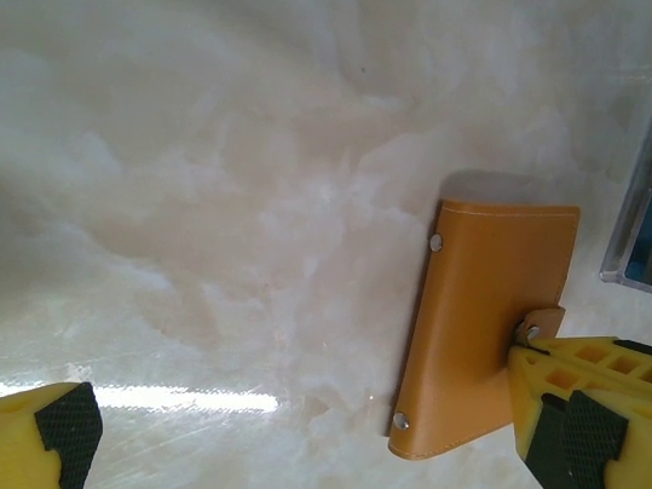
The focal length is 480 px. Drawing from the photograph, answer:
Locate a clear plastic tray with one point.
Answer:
(642, 184)

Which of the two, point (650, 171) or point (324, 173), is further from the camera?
point (650, 171)

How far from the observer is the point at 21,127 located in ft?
0.329

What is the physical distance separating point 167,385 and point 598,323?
0.243m

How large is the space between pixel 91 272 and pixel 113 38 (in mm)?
55

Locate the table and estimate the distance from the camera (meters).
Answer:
(190, 124), 0.119 meters

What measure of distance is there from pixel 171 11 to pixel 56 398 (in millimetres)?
85

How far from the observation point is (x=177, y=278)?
129mm

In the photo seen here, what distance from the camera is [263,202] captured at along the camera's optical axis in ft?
0.447

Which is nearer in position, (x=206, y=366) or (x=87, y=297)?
(x=87, y=297)

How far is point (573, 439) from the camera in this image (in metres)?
0.092

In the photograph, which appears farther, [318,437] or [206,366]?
[318,437]

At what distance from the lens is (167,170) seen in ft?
0.391

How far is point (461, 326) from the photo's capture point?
7.02 inches

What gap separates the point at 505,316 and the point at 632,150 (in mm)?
119

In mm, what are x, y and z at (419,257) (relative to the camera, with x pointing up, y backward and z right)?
(-5, -177, 35)

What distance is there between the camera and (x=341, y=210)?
152 millimetres

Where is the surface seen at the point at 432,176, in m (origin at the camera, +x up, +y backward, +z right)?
(0.024, -0.168, 0.038)

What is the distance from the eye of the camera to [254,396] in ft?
0.513
